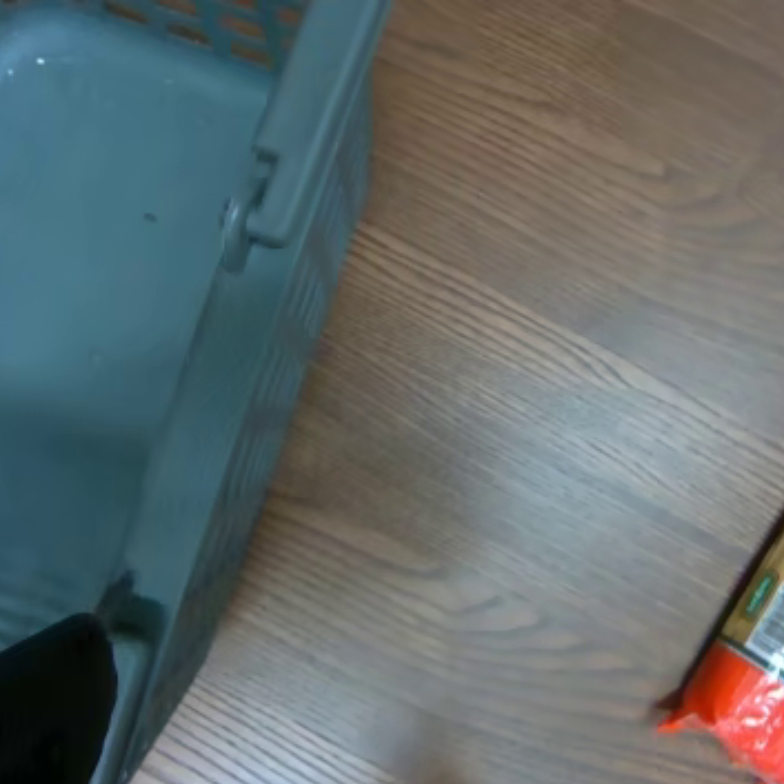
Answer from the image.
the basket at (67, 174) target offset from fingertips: left: 9.5 in, then up: 0.3 in, then forward: 14.2 in
